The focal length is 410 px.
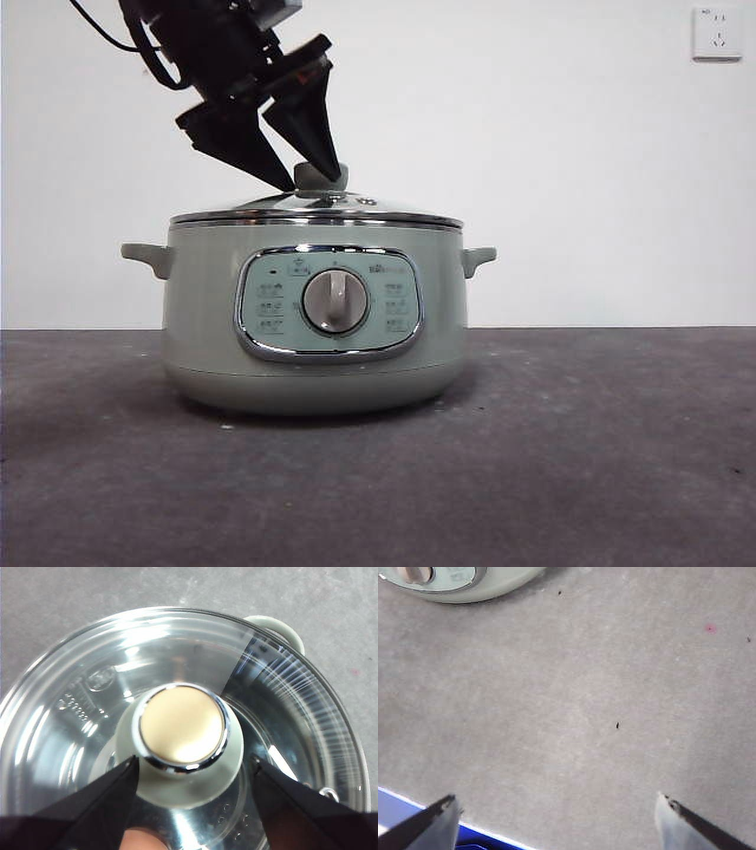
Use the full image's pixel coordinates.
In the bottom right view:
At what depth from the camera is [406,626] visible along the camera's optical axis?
0.446m

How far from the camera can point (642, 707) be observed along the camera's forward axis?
1.227 ft

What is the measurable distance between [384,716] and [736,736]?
0.332 metres

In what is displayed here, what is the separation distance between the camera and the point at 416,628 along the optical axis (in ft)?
1.457

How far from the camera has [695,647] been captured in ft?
1.280

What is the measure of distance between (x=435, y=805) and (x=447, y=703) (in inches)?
11.85

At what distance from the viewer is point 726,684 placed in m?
0.371

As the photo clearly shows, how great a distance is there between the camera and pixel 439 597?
40.4 centimetres

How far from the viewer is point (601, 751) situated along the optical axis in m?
0.363

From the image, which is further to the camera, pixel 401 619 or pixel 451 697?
pixel 401 619

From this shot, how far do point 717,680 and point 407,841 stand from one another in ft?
1.099

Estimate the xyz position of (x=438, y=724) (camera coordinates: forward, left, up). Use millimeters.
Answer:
(395, 124, -16)

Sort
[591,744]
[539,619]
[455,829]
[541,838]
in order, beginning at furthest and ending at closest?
[539,619], [591,744], [541,838], [455,829]

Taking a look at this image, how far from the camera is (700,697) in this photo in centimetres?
37.0

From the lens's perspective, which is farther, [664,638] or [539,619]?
[539,619]

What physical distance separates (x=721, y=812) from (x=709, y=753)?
0.051m

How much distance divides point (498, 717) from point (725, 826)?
0.726 feet

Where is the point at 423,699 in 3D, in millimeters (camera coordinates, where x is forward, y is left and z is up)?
(408, 144, 9)

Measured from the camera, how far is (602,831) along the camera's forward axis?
335mm

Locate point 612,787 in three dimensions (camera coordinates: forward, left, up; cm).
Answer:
(34.9, -3.9, -6.8)

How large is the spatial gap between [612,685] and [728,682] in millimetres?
104

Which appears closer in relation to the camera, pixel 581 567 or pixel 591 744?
pixel 591 744

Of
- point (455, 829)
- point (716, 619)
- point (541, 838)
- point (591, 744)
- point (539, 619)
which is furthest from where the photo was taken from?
point (539, 619)
